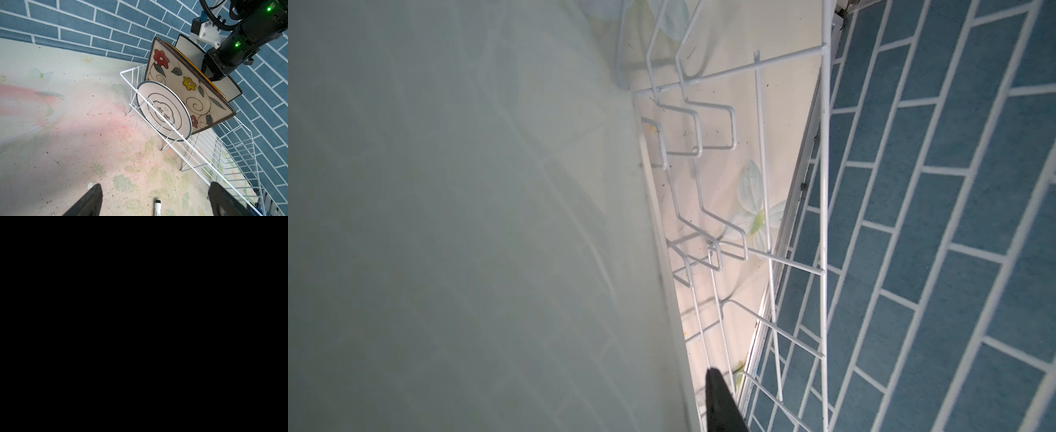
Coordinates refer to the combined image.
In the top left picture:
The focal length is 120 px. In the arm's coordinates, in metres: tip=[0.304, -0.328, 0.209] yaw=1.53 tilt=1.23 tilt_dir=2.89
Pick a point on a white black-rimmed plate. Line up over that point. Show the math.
White black-rimmed plate: pixel (233, 89)
Spot straight below the gripper: (99, 213)
Gap right in the picture ≈ 0.203 m
Gap up in the picture ≈ 0.212 m
Picture right, in the arm's axes = (cos(yaw), sin(yaw)) = (cos(1.53), sin(1.53)) = (0.041, 0.999)
Picture up, in the arm's axes = (-sin(yaw), cos(yaw)) = (-0.999, 0.041)
Move = gap right · picture right + gap up · picture up = 0.203 · (0.041, 0.999) + 0.212 · (-0.999, 0.041) = (-0.203, 0.211) m
New position = tip + move = (0.304, -0.328) + (-0.203, 0.211) = (0.101, -0.117) m
Distance to move = √((-0.203)² + 0.211²) = 0.293 m
Lined up already (within 0.02 m)? 0.293 ≥ 0.02, so no
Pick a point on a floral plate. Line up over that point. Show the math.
Floral plate: pixel (192, 89)
Spot straight below the gripper: (99, 213)
Gap right in the picture ≈ 0.105 m
Gap up in the picture ≈ 0.194 m
Picture right, in the arm's axes = (cos(yaw), sin(yaw)) = (cos(1.53), sin(1.53)) = (0.041, 0.999)
Picture up, in the arm's axes = (-sin(yaw), cos(yaw)) = (-0.999, 0.041)
Move = gap right · picture right + gap up · picture up = 0.105 · (0.041, 0.999) + 0.194 · (-0.999, 0.041) = (-0.190, 0.113) m
New position = tip + move = (0.304, -0.328) + (-0.190, 0.113) = (0.114, -0.215) m
Distance to move = √((-0.190)² + 0.113²) = 0.221 m
Lined up already (within 0.02 m)? 0.221 ≥ 0.02, so no
